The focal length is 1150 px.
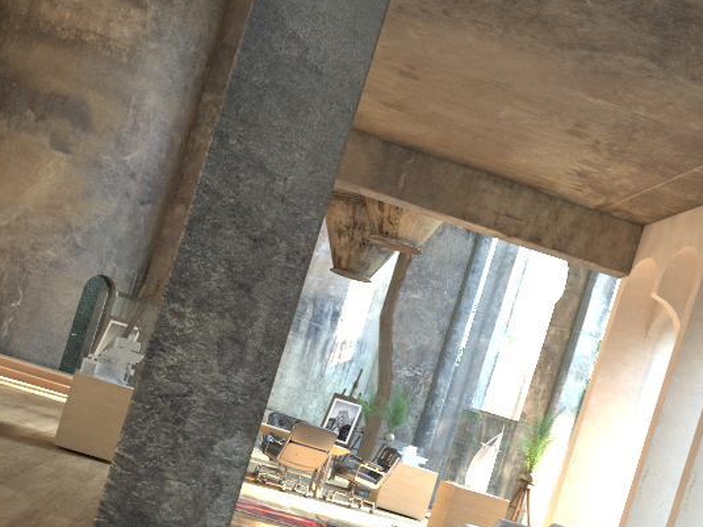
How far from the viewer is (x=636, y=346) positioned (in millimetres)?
12152

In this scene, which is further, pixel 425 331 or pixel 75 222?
pixel 75 222

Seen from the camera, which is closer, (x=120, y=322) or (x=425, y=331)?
(x=425, y=331)

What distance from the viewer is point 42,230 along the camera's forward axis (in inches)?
970

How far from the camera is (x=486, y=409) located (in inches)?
1237

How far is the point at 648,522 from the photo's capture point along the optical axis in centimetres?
999

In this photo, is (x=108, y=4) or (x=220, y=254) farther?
(x=108, y=4)

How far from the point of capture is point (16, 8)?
84.1 feet

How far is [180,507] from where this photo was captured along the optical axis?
3.84m

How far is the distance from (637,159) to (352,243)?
11100 millimetres

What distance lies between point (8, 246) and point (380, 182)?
14.7 meters

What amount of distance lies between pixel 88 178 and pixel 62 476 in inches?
684

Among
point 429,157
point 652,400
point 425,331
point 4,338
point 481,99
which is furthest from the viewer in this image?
point 652,400

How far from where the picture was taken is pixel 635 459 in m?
27.7

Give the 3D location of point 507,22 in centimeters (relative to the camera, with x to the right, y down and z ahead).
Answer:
(104, -158, 806)

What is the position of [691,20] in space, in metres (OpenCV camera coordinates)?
(2.00, -1.41, 7.18)

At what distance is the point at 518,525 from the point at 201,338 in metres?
3.22

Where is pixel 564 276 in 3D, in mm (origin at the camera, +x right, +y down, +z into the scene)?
(7854, 541, 43417)

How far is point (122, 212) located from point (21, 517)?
20026mm

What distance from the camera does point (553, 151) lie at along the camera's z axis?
10618mm

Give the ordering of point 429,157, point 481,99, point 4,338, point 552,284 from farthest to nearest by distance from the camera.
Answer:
1. point 552,284
2. point 4,338
3. point 429,157
4. point 481,99

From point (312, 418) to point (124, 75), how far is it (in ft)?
27.5

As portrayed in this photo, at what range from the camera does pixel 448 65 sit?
9225mm
